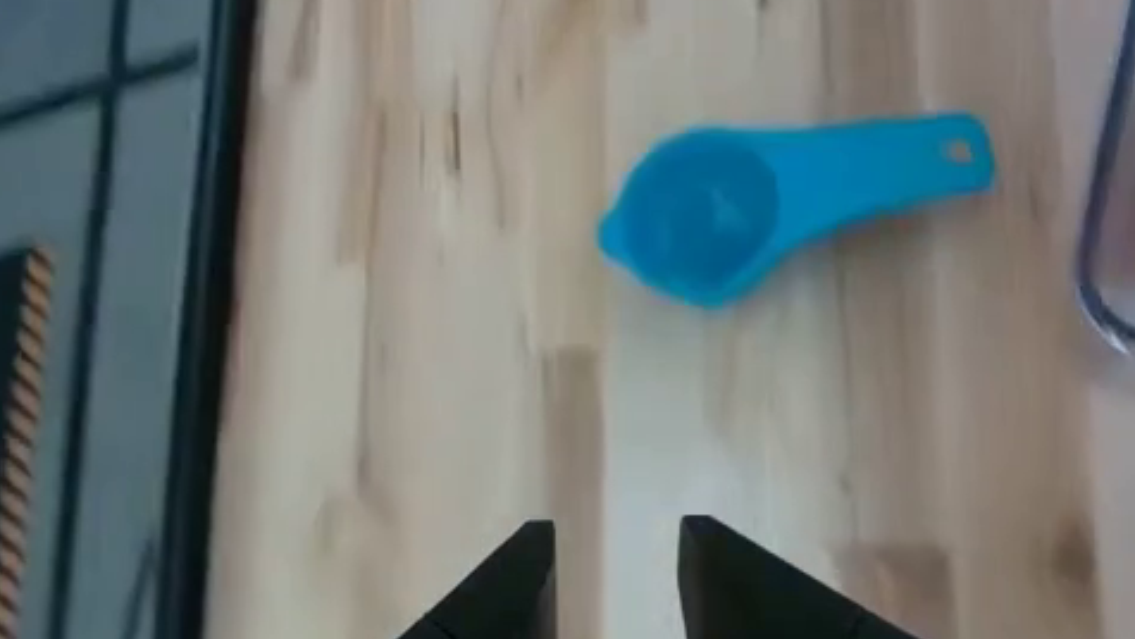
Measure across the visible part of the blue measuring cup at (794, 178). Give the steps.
Actual span ≈ 12.4 cm
Edge pixels: (614, 258), (932, 117)
Apparent span = sqrt((932 - 614)^2 + (258 - 117)^2) = 348 px
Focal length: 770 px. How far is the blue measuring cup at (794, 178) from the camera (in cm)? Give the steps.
Depth = focal length * actual span / apparent span = 770 * 12.4 / 348 = 27.4 cm
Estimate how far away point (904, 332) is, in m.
0.29
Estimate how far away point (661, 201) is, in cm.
31.1
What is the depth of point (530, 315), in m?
0.36
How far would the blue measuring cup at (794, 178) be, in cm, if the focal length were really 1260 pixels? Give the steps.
Depth = focal length * actual span / apparent span = 1260 * 12.4 / 348 = 44.9 cm
